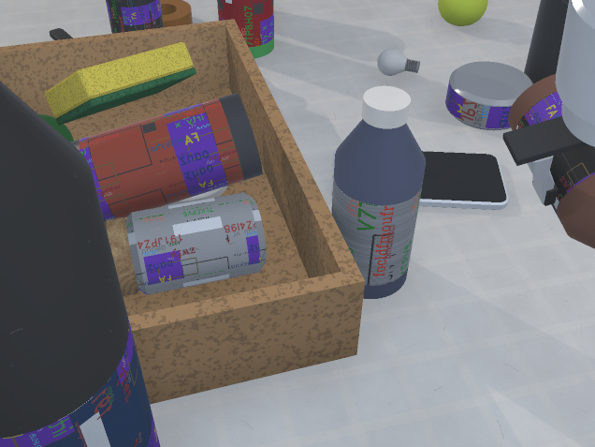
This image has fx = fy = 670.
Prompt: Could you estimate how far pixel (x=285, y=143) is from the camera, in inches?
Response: 21 inches.

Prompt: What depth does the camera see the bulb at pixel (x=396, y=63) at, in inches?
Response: Depth: 29 inches.

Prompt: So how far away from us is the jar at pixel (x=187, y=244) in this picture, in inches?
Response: Approximately 18 inches.

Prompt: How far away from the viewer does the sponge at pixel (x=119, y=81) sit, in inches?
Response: 21 inches from the camera.

